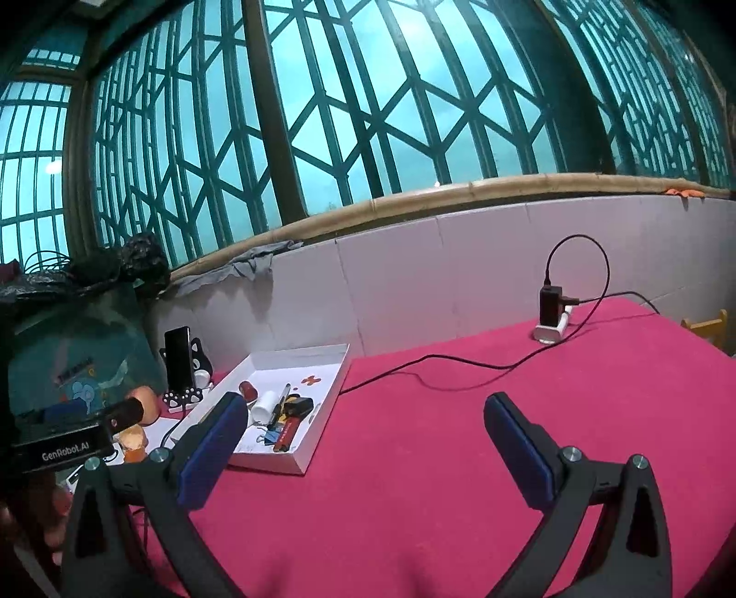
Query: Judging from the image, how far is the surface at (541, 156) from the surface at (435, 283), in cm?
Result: 58.1 centimetres.
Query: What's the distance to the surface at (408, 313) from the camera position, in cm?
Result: 56.2 centimetres.
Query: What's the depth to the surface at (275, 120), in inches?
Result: 22.0 inches.
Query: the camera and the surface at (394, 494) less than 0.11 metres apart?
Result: Nope.
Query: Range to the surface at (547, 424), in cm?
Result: 27.8 centimetres.
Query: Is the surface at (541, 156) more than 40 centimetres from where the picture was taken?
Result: Yep.
